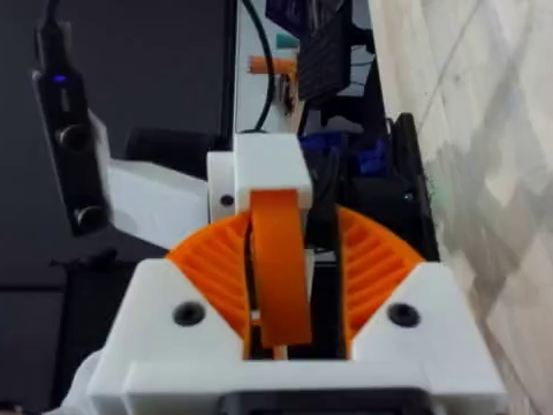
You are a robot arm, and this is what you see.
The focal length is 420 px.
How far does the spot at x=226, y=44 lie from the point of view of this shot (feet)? 7.5
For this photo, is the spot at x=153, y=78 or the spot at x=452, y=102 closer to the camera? spot at x=452, y=102
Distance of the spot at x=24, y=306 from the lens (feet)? 6.5
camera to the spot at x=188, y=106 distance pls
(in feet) 7.4
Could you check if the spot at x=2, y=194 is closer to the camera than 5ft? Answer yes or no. no
